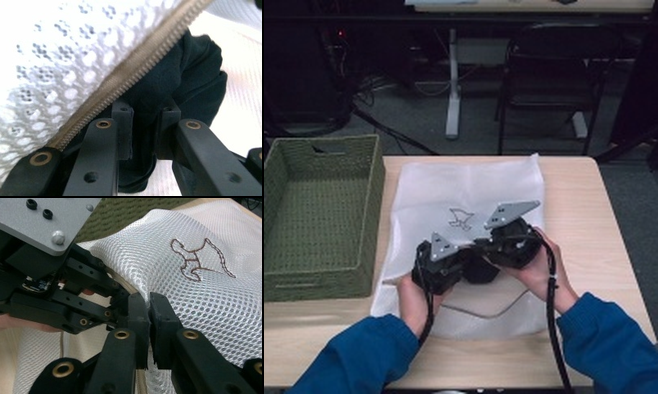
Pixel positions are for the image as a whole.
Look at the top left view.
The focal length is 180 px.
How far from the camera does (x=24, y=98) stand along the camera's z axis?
5.7cm

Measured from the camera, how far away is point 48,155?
60 mm

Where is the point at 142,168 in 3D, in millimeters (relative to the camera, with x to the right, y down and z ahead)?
(6, 41, 103)

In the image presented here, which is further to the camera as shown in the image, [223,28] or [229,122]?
[223,28]

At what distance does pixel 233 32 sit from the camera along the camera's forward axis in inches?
10.97

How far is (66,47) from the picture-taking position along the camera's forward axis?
54 millimetres

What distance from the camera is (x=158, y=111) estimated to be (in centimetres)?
8.3

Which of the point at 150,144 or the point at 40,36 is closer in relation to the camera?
the point at 40,36

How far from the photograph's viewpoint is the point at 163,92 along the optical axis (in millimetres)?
83

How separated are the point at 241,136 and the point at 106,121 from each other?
15.5 centimetres

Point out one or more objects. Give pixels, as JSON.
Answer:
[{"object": "dark navy cloth", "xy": [182, 77]}]

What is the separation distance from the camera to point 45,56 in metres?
0.054

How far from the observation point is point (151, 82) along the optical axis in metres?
0.083

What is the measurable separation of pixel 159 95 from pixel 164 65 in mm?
15

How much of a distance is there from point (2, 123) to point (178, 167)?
0.067 metres

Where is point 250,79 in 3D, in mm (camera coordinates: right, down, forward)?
(148, -23, 223)

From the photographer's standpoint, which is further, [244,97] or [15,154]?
[244,97]

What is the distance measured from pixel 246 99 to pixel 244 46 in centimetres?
10.4
